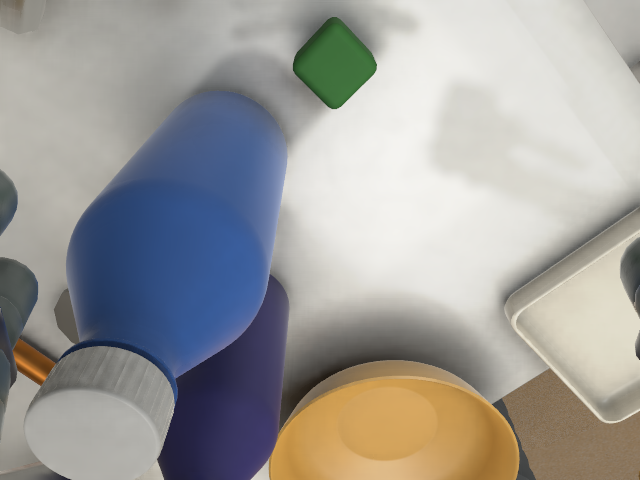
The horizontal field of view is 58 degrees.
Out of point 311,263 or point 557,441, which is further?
point 557,441

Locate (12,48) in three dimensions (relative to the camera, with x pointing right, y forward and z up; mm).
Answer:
(-167, 310, 104)

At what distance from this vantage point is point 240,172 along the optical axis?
22.9 centimetres

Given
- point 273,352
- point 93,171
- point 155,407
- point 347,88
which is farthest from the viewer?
point 93,171

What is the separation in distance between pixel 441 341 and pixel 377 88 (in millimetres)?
183

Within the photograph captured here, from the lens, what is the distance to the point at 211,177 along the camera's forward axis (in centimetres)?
20.9

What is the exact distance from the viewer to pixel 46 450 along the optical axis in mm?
143

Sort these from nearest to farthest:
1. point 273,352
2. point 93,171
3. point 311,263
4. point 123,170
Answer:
point 123,170, point 273,352, point 93,171, point 311,263

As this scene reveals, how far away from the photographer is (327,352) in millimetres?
405

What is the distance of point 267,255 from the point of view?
21.5cm

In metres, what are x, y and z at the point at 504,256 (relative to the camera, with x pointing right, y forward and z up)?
(0.119, 0.369, -0.011)

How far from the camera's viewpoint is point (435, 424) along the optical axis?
428mm

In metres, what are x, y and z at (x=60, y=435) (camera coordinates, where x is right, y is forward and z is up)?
(-0.064, 0.141, -0.048)

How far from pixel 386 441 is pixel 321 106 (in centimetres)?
26.0

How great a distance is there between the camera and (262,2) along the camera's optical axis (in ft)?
0.981

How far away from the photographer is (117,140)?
33.4 cm

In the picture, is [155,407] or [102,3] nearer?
[155,407]

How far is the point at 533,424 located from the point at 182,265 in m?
1.577

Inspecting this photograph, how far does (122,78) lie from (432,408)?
1.002ft

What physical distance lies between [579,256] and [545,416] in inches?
52.64

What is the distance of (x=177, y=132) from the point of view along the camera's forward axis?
0.247 metres

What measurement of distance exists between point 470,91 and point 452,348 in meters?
0.180

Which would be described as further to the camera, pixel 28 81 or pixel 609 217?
pixel 609 217
